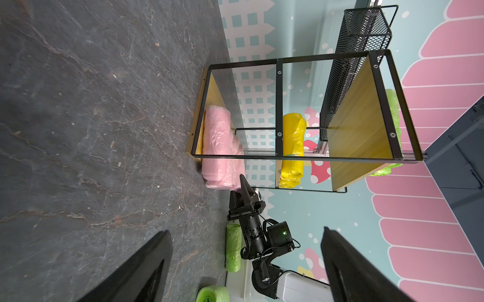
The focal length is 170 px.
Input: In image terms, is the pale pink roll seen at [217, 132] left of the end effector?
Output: Yep.
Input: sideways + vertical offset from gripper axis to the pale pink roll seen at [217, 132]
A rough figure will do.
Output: Left: 5 centimetres, then down: 4 centimetres.
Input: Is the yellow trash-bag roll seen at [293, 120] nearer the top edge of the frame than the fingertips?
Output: Yep.
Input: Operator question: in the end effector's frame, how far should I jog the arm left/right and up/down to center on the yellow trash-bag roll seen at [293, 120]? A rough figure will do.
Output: Right: 11 centimetres, then down: 3 centimetres.
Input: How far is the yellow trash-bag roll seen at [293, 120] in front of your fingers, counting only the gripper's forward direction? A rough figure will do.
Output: About 30 centimetres.
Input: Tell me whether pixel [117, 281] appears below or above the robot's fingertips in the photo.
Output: Below.
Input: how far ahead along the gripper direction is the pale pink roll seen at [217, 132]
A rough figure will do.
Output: About 26 centimetres.
